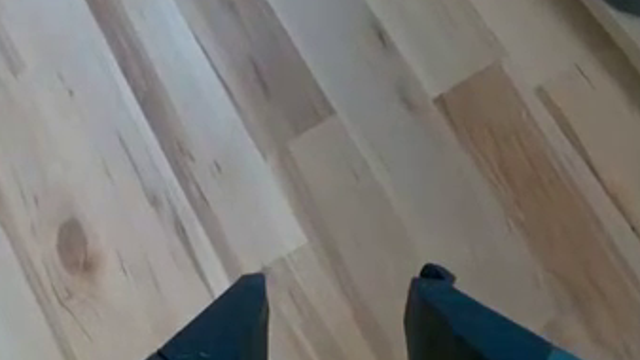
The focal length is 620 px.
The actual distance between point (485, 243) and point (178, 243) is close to 151 mm.
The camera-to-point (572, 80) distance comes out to 311 mm.
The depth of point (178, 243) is 310 mm.
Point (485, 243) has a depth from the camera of 298 mm.
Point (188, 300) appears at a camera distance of 303 mm.
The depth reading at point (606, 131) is 304 mm.
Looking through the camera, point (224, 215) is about 311 mm away.
